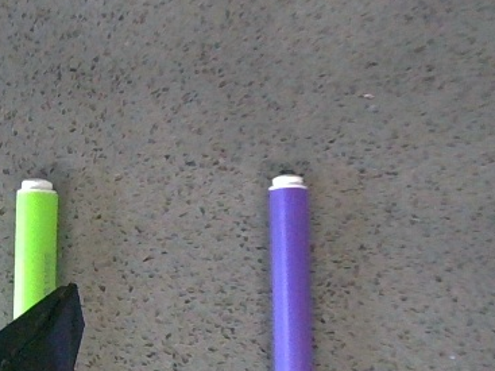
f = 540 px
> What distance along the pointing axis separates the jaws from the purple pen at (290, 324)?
7.4cm.
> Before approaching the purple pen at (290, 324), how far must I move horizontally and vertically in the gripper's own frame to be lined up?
0.9cm right and 7.5cm down.
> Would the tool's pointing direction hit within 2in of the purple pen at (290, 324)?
No.
